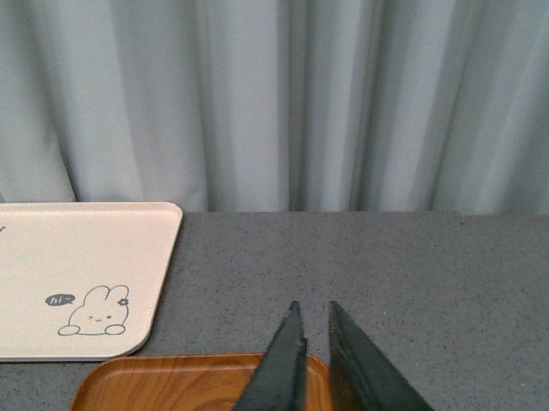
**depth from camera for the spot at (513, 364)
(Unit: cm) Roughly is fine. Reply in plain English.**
The range from the camera to the spot at (513, 364) is 38 centimetres.

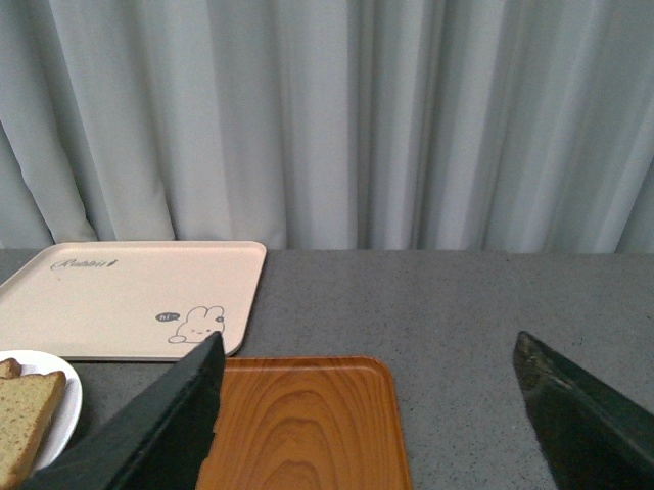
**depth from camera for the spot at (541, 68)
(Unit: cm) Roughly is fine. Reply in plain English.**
The range from the camera to the spot at (541, 68) is 59 centimetres.

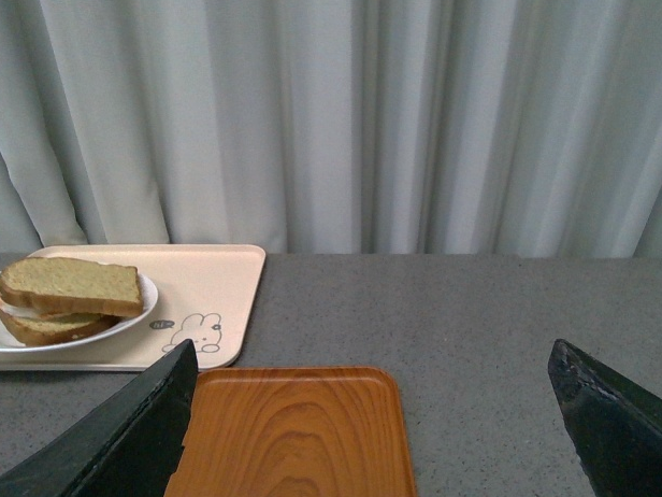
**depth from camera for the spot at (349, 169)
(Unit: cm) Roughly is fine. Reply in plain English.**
The range from the camera to the spot at (349, 169) is 63 centimetres.

